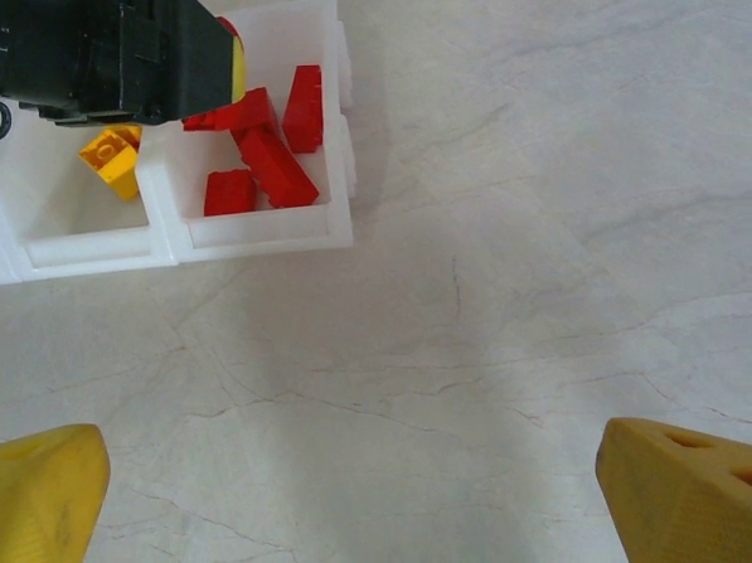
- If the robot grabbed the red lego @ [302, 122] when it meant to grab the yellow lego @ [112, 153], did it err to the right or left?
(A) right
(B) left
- A
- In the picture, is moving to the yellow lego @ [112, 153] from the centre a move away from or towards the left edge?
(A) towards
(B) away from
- A
